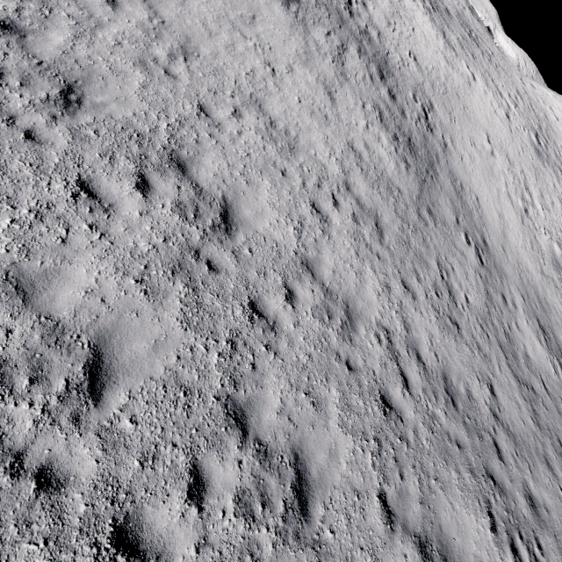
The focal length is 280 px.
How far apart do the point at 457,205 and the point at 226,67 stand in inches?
485

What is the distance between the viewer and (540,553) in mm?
7660

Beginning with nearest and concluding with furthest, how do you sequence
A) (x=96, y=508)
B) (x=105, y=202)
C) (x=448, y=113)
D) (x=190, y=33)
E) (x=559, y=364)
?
(x=96, y=508), (x=105, y=202), (x=190, y=33), (x=559, y=364), (x=448, y=113)

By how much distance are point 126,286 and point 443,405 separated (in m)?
8.86

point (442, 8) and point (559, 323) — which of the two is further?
point (442, 8)

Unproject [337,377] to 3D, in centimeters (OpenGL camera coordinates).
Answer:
(134, -228, -666)

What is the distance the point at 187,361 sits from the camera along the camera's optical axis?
5.12m

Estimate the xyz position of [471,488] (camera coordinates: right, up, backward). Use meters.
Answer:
(4.96, -5.42, -7.34)

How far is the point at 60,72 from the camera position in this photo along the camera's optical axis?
6.16m

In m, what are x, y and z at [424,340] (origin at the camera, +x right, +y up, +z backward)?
(4.58, -1.89, -8.97)

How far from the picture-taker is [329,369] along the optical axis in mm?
6633

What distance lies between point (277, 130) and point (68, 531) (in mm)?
10216

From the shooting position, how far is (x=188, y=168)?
22.6 feet

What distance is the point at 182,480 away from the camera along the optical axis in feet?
14.4

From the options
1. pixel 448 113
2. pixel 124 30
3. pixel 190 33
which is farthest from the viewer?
pixel 448 113

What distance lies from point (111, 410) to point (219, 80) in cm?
924

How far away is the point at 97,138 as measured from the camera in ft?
19.7

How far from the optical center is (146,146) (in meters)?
6.54

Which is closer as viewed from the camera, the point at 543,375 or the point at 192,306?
the point at 192,306

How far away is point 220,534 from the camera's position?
4.35 m

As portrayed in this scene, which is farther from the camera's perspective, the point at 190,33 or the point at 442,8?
the point at 442,8

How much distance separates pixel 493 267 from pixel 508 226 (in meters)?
5.42

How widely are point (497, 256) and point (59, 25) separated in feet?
62.6
